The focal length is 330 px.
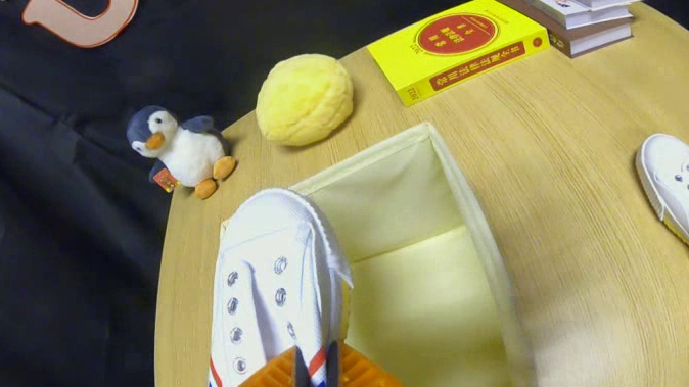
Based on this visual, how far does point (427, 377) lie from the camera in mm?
264

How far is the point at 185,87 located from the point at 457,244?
790mm

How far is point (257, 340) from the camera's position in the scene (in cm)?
13.4

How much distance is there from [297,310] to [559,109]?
0.402 m

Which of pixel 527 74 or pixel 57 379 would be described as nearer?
pixel 527 74

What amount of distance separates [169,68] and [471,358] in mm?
900

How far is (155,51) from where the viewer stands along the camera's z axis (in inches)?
26.16

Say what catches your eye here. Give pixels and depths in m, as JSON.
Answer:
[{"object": "held shoe", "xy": [270, 285], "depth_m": 0.153}, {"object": "open storage box", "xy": [417, 300], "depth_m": 0.319}, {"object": "desk", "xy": [571, 136], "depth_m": 0.321}]

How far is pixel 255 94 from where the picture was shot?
82.2cm

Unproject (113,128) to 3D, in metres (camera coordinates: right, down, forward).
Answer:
(-0.695, -0.243, 0.834)

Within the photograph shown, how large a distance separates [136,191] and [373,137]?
86.6 cm

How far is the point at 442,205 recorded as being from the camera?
287 millimetres

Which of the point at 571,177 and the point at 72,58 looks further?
the point at 72,58

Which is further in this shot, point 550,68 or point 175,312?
point 175,312

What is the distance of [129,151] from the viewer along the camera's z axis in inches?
35.19

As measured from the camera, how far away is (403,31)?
53.7 centimetres

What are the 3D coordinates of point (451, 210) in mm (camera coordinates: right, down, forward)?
(98, 17, 297)

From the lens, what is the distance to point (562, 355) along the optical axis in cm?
20.9
